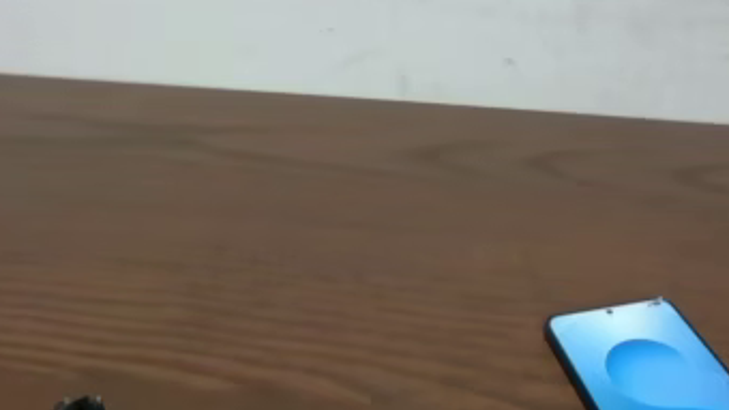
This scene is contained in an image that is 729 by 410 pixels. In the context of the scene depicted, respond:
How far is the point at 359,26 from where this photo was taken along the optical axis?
1.937 ft

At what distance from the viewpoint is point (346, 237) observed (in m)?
0.436

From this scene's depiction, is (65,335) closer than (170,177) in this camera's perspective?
Yes

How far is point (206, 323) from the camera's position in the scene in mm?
368

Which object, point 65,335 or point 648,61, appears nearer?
point 65,335

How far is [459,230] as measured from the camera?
0.442 m

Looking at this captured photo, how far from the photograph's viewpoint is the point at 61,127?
568 millimetres

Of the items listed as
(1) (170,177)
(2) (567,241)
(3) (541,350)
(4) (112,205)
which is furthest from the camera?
(1) (170,177)

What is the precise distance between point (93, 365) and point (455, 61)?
0.379 meters

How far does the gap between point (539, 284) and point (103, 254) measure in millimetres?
253

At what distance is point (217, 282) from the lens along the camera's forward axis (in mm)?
399

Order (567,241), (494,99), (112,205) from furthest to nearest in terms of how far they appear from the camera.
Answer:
(494,99), (112,205), (567,241)

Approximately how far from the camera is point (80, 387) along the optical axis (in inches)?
13.06

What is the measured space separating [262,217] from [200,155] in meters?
0.102

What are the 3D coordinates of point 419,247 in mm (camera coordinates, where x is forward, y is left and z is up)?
(426, -35, -26)

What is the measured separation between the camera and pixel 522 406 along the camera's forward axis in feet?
1.031

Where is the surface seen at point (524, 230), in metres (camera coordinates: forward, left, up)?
(0.441, -0.104, -0.017)

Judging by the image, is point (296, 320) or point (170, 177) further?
point (170, 177)

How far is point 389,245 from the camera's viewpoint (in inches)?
16.86

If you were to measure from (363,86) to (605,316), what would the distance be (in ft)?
1.092

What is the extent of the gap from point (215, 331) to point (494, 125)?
31.1cm

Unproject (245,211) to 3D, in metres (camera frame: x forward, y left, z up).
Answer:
(0.461, 0.075, -0.004)

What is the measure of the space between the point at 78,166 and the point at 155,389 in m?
0.242
